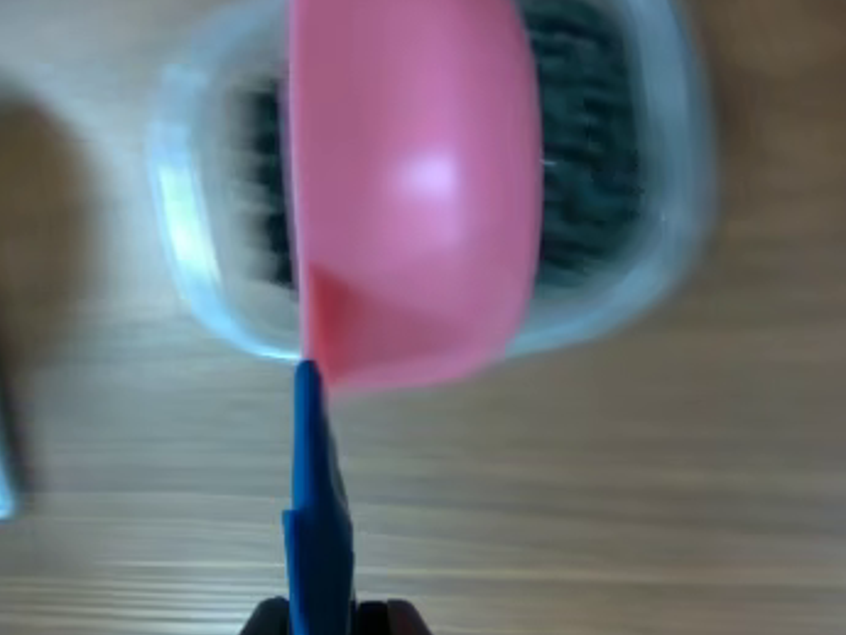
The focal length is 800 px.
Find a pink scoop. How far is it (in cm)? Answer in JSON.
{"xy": [415, 185], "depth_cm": 13.1}
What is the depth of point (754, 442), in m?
0.277
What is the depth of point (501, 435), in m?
0.311
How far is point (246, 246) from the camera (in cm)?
28.3
